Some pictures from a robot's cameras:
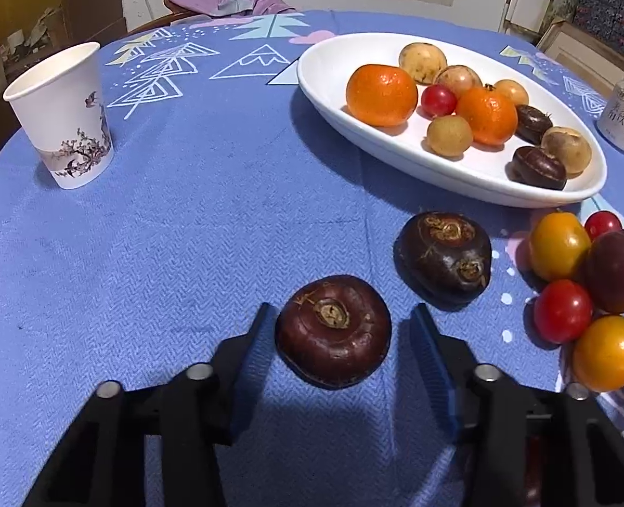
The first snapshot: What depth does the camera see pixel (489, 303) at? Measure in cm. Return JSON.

{"answer_cm": 13.4}

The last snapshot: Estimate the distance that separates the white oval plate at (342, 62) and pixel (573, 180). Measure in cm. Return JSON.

{"answer_cm": 21.2}

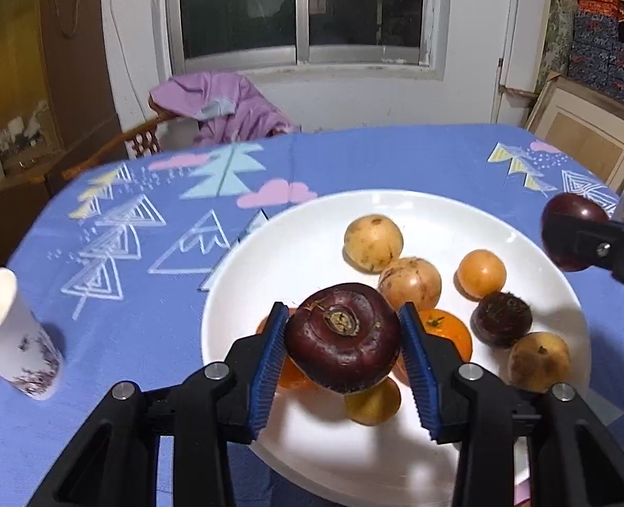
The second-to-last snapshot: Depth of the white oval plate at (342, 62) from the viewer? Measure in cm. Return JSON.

{"answer_cm": 24.1}

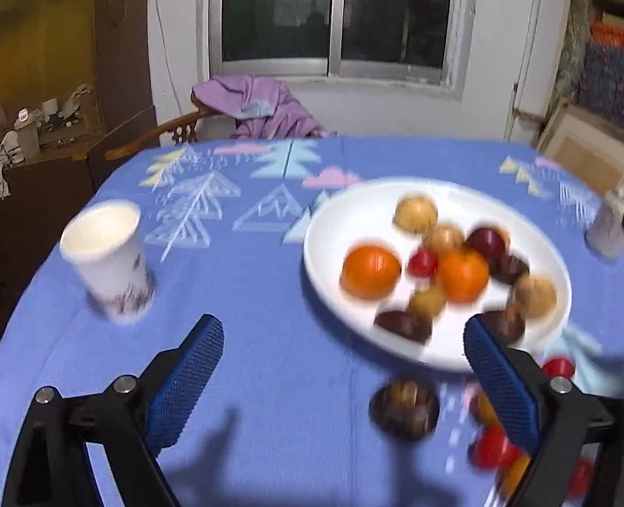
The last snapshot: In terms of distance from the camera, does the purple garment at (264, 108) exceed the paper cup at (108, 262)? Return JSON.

{"answer": true}

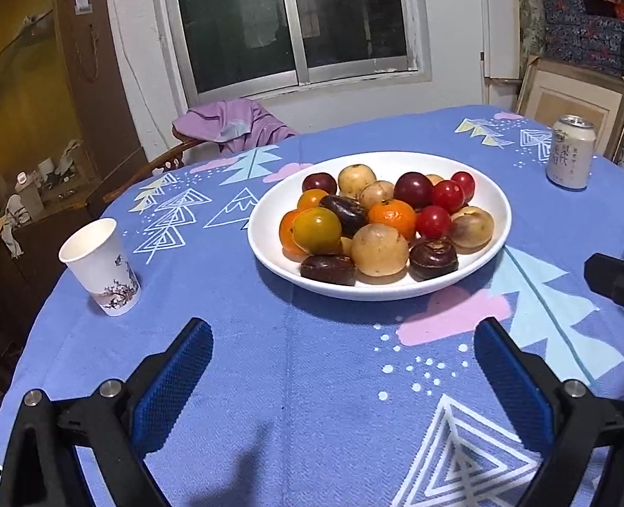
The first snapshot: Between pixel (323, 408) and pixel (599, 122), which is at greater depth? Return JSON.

{"answer": "pixel (599, 122)"}

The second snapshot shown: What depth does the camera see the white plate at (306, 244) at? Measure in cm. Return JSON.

{"answer_cm": 26.1}

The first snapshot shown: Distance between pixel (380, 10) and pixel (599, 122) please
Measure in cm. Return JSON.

{"answer_cm": 112.4}

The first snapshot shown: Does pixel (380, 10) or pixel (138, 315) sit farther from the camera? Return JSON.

{"answer": "pixel (380, 10)"}

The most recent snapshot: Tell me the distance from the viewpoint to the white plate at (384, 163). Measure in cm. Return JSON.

{"answer_cm": 39.2}

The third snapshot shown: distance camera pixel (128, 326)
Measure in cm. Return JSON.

{"answer_cm": 24.0}

